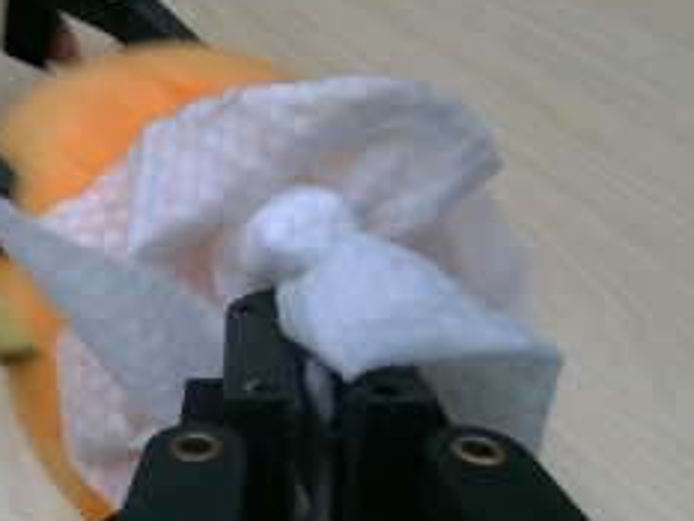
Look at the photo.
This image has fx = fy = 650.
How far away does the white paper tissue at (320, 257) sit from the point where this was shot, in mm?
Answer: 95 millimeters
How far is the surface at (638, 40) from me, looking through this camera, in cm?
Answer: 33.6 centimeters
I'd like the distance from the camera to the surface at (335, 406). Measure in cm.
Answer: 8.5 centimeters
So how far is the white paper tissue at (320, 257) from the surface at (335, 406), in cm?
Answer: 2.2 centimeters
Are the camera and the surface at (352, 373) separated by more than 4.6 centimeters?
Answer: yes
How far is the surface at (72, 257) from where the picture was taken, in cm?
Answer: 9.0 centimeters
